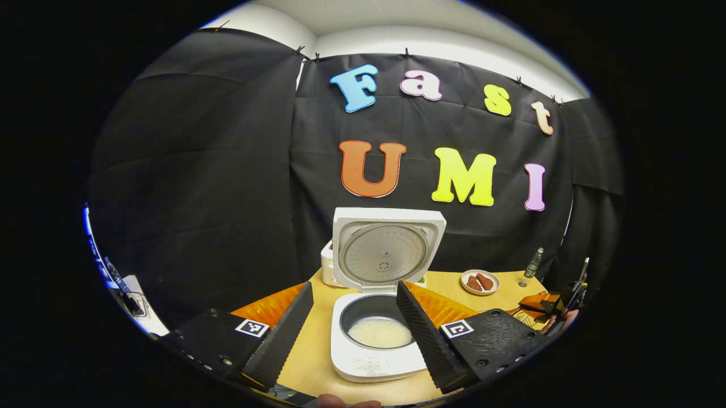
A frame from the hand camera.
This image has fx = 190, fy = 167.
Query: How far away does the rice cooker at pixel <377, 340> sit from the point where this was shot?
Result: 32.5 cm
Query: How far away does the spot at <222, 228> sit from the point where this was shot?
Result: 55.7 cm
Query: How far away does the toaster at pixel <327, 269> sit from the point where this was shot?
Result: 59.1 cm
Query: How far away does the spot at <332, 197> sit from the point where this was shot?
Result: 87.2 cm
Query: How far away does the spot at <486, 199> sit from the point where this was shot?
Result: 72.9 cm
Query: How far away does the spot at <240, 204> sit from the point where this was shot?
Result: 62.4 cm
